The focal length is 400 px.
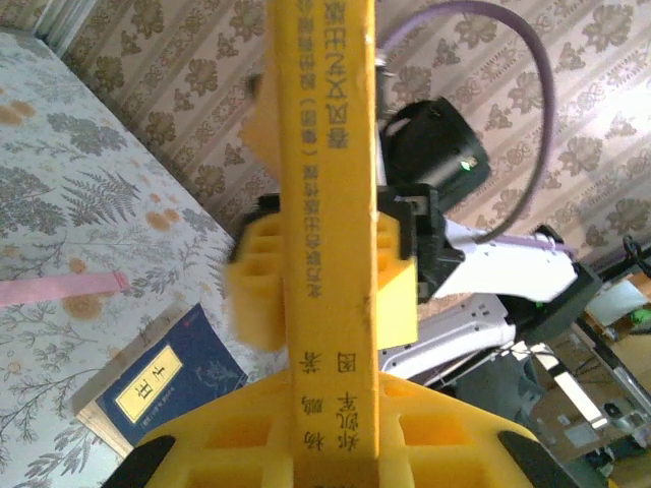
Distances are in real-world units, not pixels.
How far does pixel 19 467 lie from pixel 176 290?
279mm

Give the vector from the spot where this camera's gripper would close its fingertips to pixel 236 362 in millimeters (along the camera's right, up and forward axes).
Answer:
(-128, -127, 446)

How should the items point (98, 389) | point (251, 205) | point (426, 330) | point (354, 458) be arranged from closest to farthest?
point (354, 458) → point (98, 389) → point (426, 330) → point (251, 205)

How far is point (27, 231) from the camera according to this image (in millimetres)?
448

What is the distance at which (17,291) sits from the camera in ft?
1.291

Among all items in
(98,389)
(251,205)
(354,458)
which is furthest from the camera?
(251,205)

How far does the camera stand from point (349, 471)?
0.056 m

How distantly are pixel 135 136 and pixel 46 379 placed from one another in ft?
1.885

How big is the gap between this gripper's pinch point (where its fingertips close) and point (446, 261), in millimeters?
248

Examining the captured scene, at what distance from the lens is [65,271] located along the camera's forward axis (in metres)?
0.450

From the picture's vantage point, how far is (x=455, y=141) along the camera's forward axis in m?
0.249

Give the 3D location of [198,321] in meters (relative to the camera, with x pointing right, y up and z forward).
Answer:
(-0.167, -0.099, 0.508)

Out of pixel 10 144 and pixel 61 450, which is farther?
pixel 10 144

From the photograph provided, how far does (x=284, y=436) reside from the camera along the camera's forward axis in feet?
0.207

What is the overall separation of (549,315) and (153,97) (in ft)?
2.530

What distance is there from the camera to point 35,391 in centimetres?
35.2

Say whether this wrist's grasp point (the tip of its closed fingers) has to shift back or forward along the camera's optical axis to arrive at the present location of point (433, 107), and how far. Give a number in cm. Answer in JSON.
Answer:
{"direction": "forward", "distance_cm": 16.5}

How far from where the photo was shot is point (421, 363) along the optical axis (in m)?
0.487

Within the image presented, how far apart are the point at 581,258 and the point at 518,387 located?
566mm

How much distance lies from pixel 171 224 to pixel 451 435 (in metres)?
0.652

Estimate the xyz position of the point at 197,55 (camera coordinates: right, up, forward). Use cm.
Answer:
(-24.3, 35.1, 72.8)

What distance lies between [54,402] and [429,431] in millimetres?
408

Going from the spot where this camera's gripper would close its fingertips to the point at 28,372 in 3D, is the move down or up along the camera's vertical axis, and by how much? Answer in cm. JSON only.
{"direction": "down", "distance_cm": 8.3}

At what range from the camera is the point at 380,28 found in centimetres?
66.1

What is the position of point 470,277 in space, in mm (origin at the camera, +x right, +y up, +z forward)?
(131, -30, 368)

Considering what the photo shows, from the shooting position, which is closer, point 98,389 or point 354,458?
point 354,458
